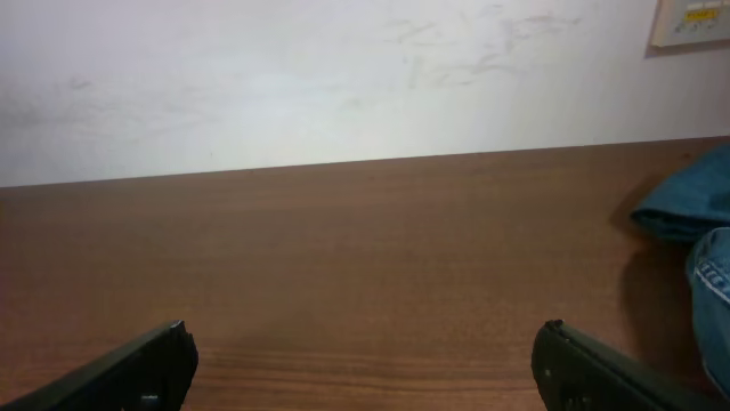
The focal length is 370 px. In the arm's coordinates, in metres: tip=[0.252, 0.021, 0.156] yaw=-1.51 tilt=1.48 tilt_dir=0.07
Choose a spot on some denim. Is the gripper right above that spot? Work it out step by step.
Denim: pixel (682, 212)
Spot straight below the gripper: below the image
Offset right in the image ≈ 0.272 m
Offset up in the image ≈ 0.217 m
Image right, in the arm's axes = (cos(yaw), sin(yaw)) = (cos(-1.51), sin(-1.51)) = (0.061, -0.998)
Image up, in the arm's axes = (-sin(yaw), cos(yaw)) = (0.998, 0.061)
Move = offset right × image right + offset up × image up = 0.272 × (0.061, -0.998) + 0.217 × (0.998, 0.061) = (0.233, -0.258) m
Goal = tip + move = (0.252, 0.021) + (0.233, -0.258) = (0.485, -0.237) m
Distance to move = √(0.233² + (-0.258)²) = 0.348 m
Lined up (within 0.02 m)? 0.348 ≥ 0.02, so no
